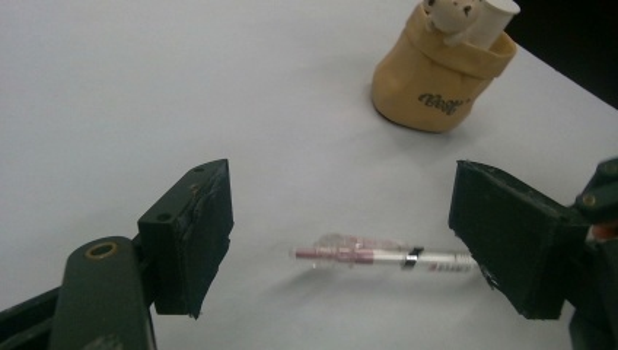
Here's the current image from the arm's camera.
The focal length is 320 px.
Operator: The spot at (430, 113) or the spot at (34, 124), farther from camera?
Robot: spot at (430, 113)
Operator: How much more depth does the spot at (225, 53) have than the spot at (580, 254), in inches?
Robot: 7.6
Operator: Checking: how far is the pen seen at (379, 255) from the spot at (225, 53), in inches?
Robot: 8.0
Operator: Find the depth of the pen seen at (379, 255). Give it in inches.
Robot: 6.1
